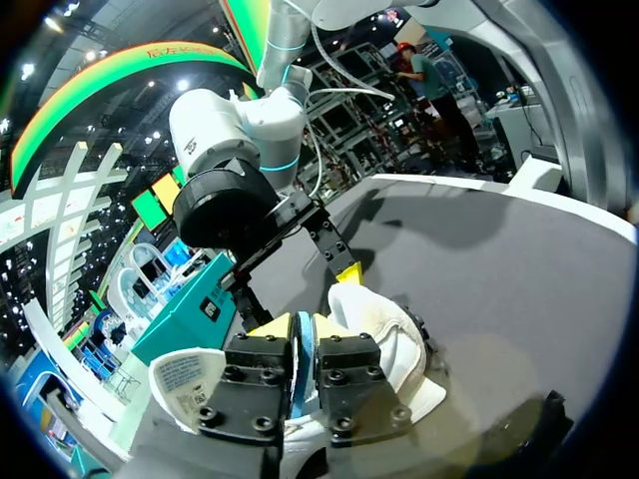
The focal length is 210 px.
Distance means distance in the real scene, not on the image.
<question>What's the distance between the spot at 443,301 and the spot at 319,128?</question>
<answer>230.7 centimeters</answer>
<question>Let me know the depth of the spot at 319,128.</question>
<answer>210.3 centimeters</answer>
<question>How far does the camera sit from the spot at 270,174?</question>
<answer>34.4 centimeters</answer>
